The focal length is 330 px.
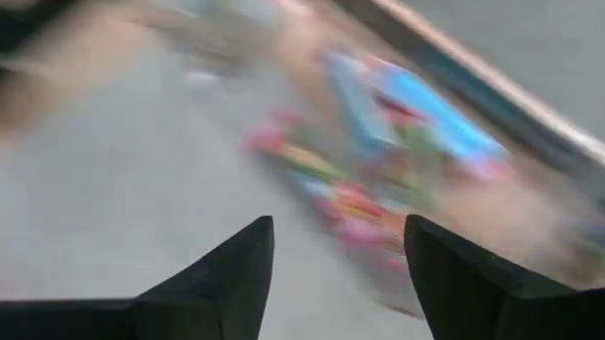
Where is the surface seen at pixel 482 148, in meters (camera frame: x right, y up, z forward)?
(0.153, 0.018, 0.274)

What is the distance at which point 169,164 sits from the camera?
315 mm

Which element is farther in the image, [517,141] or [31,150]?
[31,150]

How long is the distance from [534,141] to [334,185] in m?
0.17

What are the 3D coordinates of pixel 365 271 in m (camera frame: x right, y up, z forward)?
(0.051, -0.083, 0.265)

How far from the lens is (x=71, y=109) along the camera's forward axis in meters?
0.35

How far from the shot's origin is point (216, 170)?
0.31 metres

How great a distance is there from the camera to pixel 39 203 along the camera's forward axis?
12.77 inches

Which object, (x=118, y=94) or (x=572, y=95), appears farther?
(x=118, y=94)

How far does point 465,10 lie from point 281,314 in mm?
325

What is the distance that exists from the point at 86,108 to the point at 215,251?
0.35 m

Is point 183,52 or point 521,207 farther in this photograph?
point 183,52

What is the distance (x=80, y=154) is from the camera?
0.33 m

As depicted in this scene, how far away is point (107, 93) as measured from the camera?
0.35 m

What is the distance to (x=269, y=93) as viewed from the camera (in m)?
0.32

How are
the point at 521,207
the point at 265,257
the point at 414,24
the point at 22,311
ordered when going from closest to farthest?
the point at 22,311 → the point at 265,257 → the point at 521,207 → the point at 414,24

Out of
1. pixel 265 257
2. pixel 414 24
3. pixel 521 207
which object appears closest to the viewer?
pixel 265 257

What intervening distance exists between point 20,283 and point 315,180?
11.35 inches

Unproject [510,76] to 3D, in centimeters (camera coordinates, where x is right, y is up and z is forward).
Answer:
(18.4, 8.3, 28.4)

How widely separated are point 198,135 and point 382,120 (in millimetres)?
176

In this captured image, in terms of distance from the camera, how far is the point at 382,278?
26.2 cm

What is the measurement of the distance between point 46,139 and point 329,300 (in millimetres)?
332

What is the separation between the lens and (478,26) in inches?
11.95
